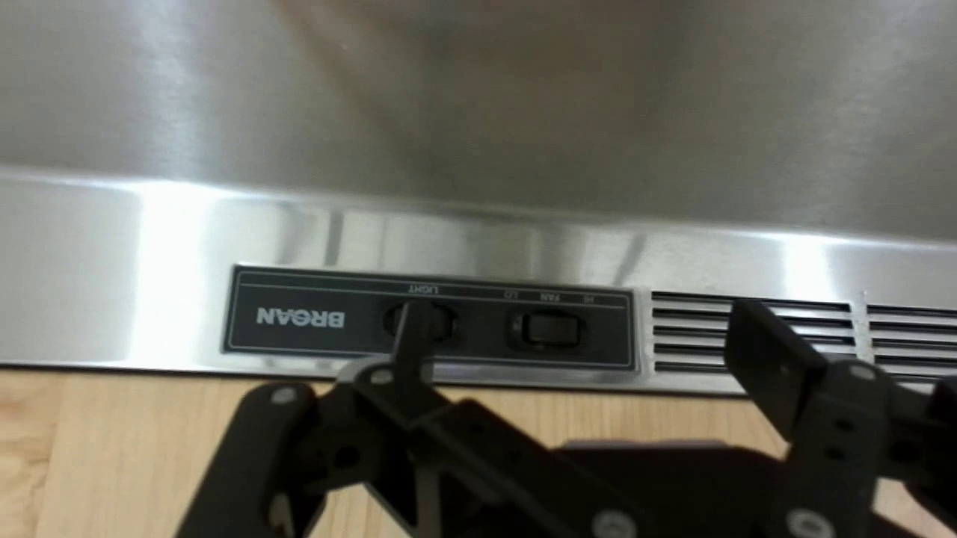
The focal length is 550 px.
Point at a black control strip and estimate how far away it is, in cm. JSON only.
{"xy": [303, 312], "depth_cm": 19.1}
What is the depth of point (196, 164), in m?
0.18
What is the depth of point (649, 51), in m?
0.15
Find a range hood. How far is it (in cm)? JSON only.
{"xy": [685, 154], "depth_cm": 18.3}
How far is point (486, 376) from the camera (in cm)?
19.5
